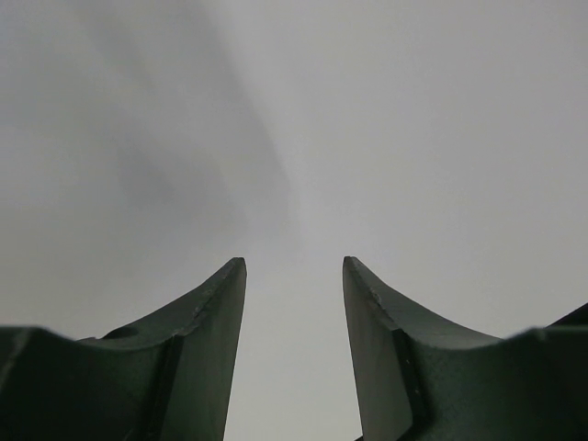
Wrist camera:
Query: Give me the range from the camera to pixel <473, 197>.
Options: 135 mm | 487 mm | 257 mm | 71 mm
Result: 257 mm
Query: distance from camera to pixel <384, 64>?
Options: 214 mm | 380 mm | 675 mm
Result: 214 mm
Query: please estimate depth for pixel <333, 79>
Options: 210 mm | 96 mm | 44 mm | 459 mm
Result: 210 mm
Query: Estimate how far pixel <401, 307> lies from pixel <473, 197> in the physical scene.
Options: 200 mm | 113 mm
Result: 200 mm
